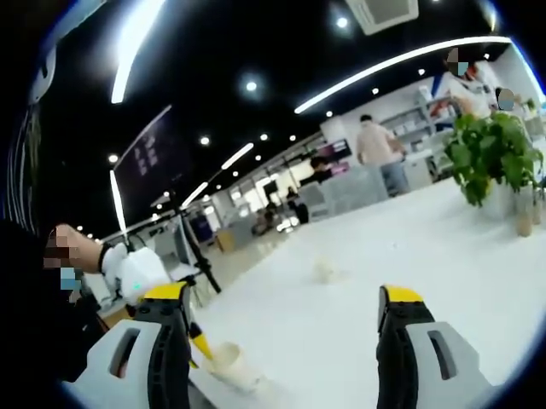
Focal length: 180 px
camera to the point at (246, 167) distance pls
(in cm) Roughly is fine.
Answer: 558 centimetres
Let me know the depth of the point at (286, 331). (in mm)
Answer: 353 millimetres
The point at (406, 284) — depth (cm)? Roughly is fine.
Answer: 31 centimetres
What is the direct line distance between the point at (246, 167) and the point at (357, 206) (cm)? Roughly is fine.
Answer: 489 centimetres
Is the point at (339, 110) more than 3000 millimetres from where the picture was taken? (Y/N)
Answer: Y
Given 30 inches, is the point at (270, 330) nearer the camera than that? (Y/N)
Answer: Y
